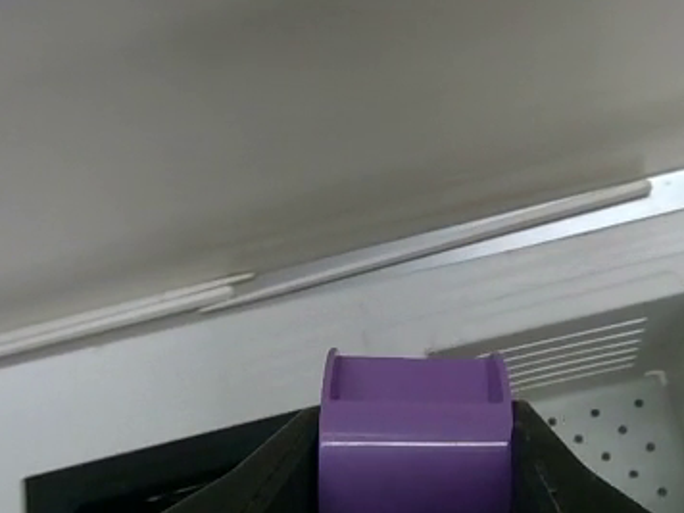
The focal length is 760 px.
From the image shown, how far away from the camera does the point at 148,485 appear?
21.9cm

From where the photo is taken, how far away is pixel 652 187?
0.346 metres

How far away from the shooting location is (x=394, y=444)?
0.390ft

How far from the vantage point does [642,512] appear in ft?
0.280

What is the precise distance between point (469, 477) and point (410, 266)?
0.248m

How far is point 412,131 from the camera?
0.310 metres

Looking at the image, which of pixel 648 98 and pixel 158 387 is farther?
pixel 158 387

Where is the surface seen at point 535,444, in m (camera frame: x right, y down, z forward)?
(0.030, 0.029, 0.112)

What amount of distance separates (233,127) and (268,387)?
0.417 ft

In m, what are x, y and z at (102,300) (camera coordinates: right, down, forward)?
(-0.123, 0.024, 0.414)

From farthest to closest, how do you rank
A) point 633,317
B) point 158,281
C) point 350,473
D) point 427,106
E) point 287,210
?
point 158,281 > point 287,210 > point 427,106 > point 633,317 > point 350,473

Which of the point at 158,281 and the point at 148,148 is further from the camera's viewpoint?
the point at 158,281

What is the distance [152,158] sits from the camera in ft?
1.008

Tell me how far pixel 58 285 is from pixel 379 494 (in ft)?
1.060

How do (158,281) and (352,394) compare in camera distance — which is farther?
(158,281)

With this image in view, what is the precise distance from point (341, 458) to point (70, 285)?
0.319m

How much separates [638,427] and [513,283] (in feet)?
0.283

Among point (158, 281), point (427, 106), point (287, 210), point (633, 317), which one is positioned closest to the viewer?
point (633, 317)

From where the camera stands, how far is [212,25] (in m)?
0.240

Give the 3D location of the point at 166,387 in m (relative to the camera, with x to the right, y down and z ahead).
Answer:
(-0.084, 0.064, 0.377)

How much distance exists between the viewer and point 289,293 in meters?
0.378

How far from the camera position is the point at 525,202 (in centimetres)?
36.7

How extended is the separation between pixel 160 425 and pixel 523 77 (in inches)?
9.07
